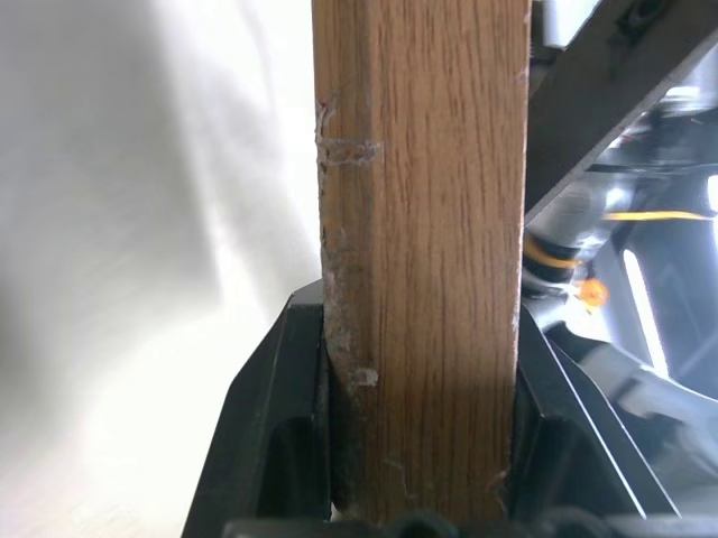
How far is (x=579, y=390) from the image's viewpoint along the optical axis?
0.064 m

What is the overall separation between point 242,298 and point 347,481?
0.167 metres

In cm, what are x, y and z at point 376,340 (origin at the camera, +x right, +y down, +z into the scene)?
(0.2, 1.0, 6.1)

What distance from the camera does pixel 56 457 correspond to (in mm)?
119

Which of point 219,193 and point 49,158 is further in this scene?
point 219,193

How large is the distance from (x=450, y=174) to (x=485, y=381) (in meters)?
0.029

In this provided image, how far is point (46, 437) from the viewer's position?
0.117 m

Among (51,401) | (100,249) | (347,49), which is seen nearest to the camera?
(347,49)

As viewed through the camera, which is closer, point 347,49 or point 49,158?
point 347,49

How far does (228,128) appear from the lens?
0.781 feet

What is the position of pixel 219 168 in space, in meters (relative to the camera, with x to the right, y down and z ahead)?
(-0.071, -0.052, 0.225)

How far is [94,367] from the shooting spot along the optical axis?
0.136 metres

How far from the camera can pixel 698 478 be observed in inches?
9.80

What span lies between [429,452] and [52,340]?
0.116 metres

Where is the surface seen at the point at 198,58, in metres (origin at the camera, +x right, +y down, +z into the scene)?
(-0.082, -0.108, 0.222)

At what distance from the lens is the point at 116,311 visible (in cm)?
14.8

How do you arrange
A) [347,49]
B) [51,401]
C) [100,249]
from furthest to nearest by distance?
[100,249] > [51,401] > [347,49]

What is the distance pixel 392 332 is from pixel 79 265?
0.122m

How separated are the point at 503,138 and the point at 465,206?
1.1 cm

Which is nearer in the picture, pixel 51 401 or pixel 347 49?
pixel 347 49

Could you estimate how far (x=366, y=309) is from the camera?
6.0 centimetres

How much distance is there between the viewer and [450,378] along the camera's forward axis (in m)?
0.062

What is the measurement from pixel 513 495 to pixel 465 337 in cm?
2.6
